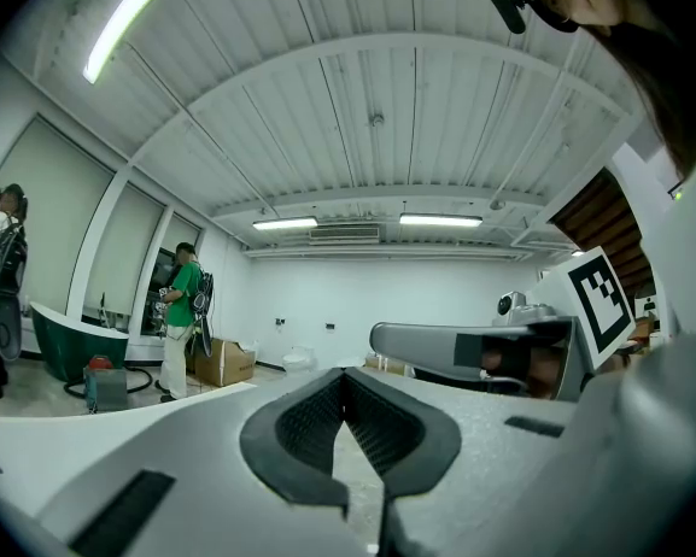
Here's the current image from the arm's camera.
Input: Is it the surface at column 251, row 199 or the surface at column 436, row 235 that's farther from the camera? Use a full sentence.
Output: As for the surface at column 251, row 199 and the surface at column 436, row 235, the farther away is the surface at column 436, row 235.
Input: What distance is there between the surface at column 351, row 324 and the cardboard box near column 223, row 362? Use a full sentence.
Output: The actual distance between the surface at column 351, row 324 and the cardboard box near column 223, row 362 is close to 2.35 m.
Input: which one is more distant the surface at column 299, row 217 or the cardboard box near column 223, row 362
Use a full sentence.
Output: Between the surface at column 299, row 217 and the cardboard box near column 223, row 362, the object deeper in the scene is the surface at column 299, row 217.
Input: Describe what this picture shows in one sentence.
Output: A wide-angle view past a gripper's closed dark jaws shows a white room with a ribbed ceiling, a person in a green shirt wearing a backpack, a dark green bathtub by the windows, and a second gripper device with a black-and-white marker on the right.
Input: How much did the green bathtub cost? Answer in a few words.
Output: Can't tell from the photo.
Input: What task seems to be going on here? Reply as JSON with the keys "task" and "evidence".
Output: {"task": "unclear; possibly setting up or recording with hand-held grippers", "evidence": "two gripper devices are close to the camera, the near jaws hold nothing, and people wearing backpacks stand in the room"}
